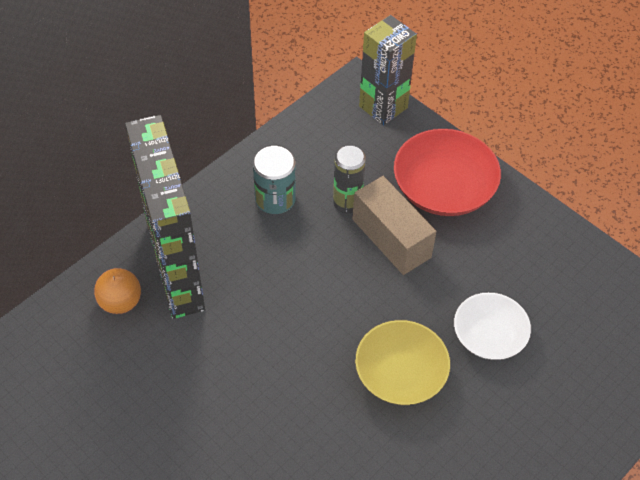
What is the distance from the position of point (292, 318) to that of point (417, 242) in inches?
9.68

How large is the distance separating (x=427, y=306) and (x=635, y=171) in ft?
4.431

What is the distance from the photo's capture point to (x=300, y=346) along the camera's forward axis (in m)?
1.690

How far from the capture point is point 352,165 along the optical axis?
1737mm

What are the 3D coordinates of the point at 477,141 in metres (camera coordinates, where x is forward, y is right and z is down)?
(1.879, 0.290, -0.181)

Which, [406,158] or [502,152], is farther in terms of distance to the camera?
[502,152]

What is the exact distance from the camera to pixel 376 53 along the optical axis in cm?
183.8

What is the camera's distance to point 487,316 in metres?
1.723

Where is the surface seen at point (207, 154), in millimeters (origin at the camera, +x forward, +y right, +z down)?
(2528, -278, -212)

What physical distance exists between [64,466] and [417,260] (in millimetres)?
671

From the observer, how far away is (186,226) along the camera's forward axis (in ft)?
4.982

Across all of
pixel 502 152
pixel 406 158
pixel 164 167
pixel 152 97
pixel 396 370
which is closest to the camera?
pixel 164 167

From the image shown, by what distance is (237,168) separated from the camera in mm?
1901

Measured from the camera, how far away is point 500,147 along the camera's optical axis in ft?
9.497

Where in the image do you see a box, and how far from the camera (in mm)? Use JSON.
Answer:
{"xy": [166, 215], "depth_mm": 1491}

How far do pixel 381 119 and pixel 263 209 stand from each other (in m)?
0.306

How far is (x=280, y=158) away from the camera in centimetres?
177.4

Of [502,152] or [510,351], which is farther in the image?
[502,152]
